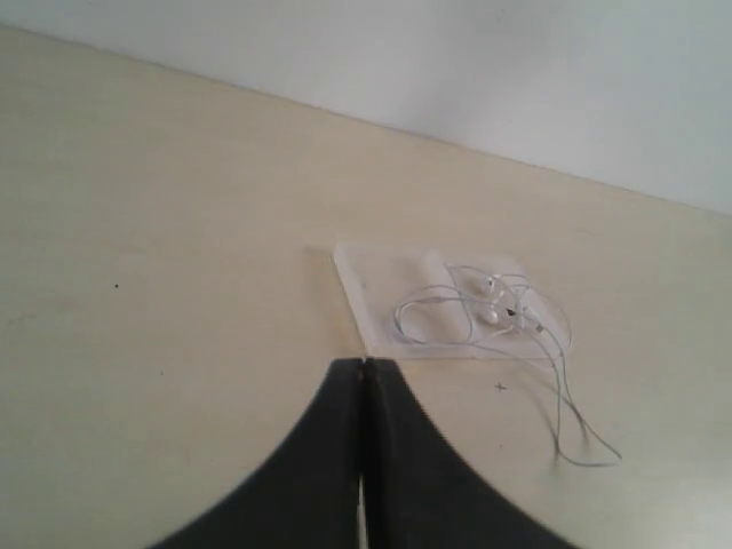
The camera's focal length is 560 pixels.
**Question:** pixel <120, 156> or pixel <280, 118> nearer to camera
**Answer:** Pixel <120, 156>

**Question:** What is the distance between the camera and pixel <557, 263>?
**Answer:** ~60.2 centimetres

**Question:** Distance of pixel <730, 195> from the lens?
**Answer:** ~92.5 centimetres

